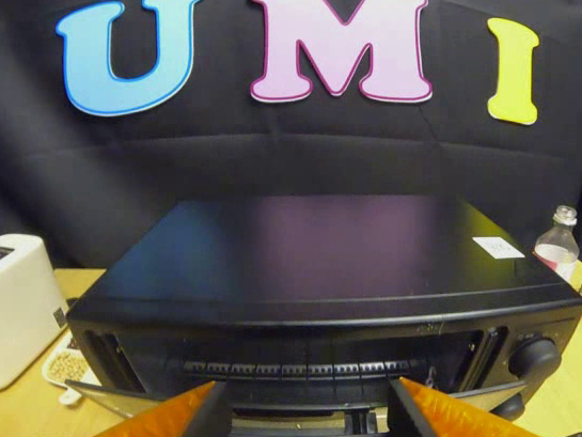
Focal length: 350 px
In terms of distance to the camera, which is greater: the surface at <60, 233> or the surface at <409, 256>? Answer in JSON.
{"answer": "surface at <60, 233>"}
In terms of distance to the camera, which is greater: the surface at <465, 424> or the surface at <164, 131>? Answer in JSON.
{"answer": "surface at <164, 131>"}
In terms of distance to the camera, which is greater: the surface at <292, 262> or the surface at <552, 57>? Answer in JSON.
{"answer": "surface at <552, 57>"}
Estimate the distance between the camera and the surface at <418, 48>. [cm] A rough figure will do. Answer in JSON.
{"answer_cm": 59}
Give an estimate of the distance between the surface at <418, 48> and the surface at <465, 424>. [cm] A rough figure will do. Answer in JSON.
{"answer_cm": 72}
